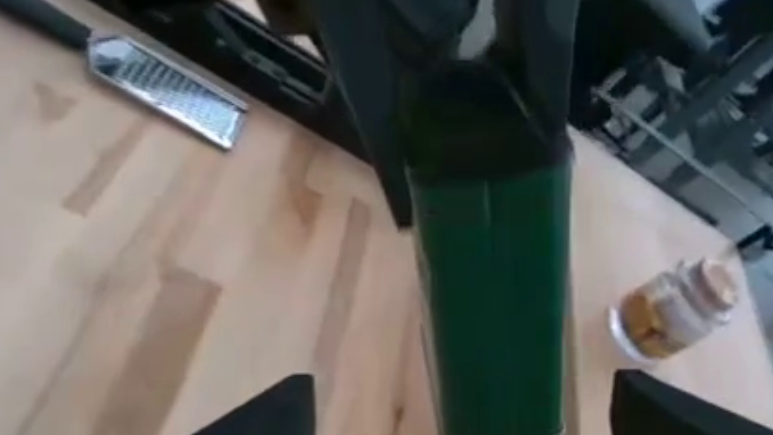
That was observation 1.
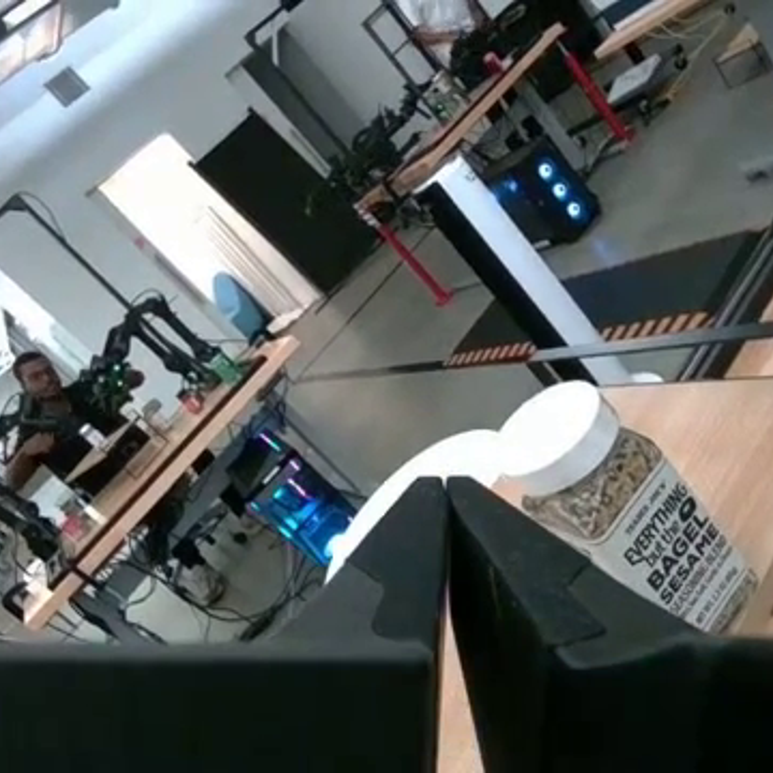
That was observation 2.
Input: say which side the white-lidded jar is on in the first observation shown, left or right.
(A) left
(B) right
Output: B
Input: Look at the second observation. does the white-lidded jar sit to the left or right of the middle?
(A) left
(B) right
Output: B
